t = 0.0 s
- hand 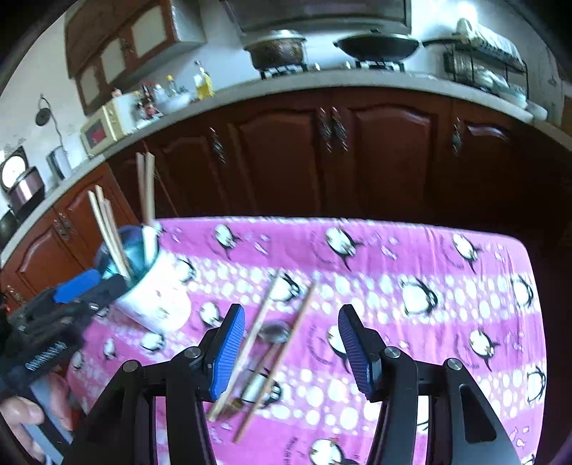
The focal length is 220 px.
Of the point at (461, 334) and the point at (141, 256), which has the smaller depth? Looks like the point at (461, 334).
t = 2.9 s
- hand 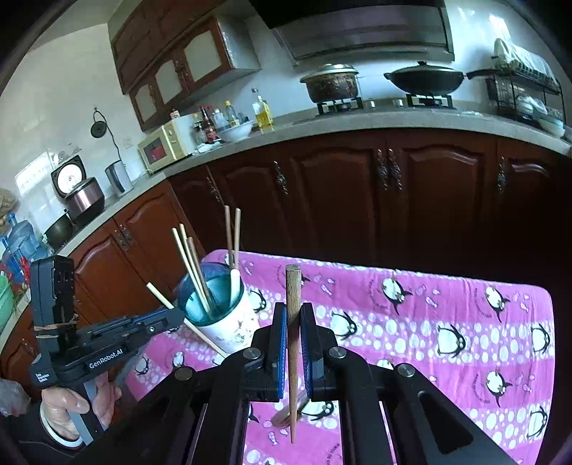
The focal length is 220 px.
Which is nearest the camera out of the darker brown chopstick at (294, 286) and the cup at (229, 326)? The nearer one is the darker brown chopstick.
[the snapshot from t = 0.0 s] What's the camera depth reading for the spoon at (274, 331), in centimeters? Maybe 27.1 centimeters.
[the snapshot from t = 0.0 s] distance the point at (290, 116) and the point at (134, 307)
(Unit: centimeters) Estimated: 66.6 centimeters.
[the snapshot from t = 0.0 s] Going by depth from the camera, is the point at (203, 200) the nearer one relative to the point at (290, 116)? no
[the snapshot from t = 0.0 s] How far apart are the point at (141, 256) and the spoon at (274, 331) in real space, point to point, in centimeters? Around 23.4 centimeters, point to point.
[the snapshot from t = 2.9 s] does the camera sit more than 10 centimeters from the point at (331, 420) yes
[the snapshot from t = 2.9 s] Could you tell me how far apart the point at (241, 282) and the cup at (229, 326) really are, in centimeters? roughly 7.4 centimeters
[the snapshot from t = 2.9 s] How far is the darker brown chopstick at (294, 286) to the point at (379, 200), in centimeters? Around 73.3 centimeters.
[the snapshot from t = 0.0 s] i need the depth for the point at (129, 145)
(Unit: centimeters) Approximately 76.3 centimeters.
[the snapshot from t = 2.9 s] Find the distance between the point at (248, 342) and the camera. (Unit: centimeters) I'd estimate 37.3 centimeters.
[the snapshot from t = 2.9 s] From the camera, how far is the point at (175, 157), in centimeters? Maybe 125.0 centimeters.
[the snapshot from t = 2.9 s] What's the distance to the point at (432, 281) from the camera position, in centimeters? Looks like 31.2 centimeters.
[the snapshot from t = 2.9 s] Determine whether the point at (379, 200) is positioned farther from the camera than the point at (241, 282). yes
